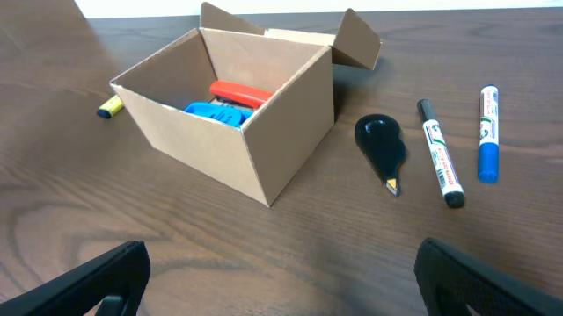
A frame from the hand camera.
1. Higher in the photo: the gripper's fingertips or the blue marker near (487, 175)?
In the photo, the blue marker near (487, 175) appears higher than the gripper's fingertips.
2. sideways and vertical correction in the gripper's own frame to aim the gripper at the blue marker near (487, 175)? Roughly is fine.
Go 18 centimeters to the right and 5 centimeters down.
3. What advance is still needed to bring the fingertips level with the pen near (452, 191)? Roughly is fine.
13 centimeters in the pointing direction.
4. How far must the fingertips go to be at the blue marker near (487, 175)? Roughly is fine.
It measures 24 centimeters.
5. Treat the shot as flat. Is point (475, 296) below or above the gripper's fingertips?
Point (475, 296) appears below the gripper's fingertips in the shot.
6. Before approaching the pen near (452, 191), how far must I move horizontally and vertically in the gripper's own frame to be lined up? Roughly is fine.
The alignment correction needed for the pen near (452, 191) in gripper coordinates is 14 centimeters to the right and 5 centimeters down.
